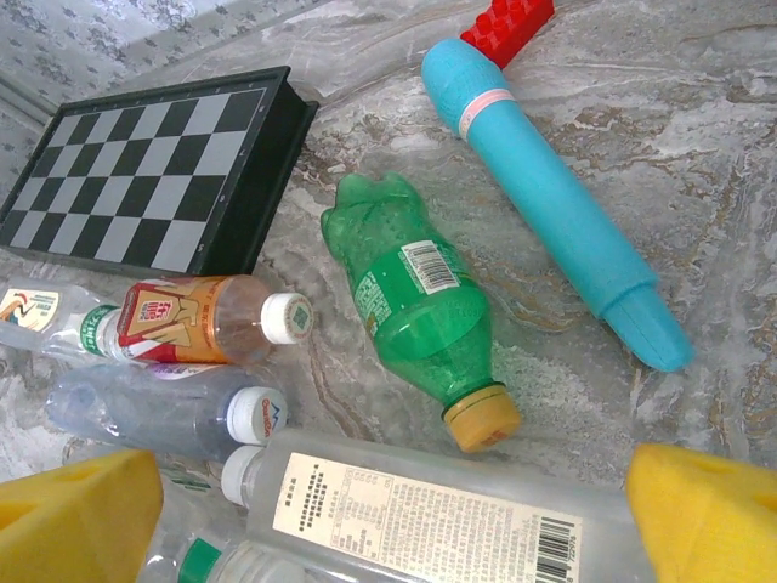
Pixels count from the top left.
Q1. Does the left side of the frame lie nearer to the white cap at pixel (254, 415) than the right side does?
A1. yes

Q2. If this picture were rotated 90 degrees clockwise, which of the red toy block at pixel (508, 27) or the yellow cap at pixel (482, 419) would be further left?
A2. the yellow cap

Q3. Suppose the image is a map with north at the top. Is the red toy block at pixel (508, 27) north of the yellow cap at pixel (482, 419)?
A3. yes

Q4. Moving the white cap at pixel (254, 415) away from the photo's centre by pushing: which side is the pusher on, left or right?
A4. right

